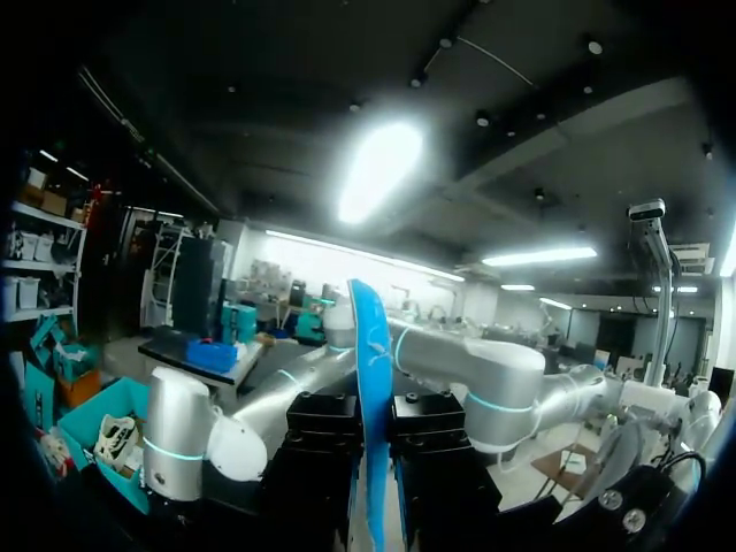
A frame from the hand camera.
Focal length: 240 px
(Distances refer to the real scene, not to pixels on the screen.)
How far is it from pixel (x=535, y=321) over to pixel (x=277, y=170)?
roughly 7.190 metres
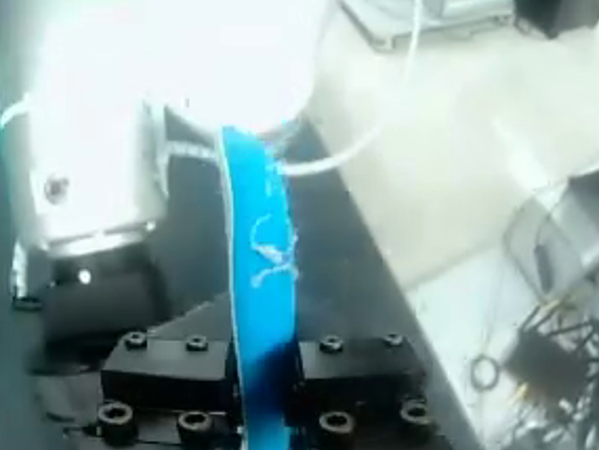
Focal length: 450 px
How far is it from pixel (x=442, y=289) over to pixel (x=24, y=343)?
roughly 0.934 metres
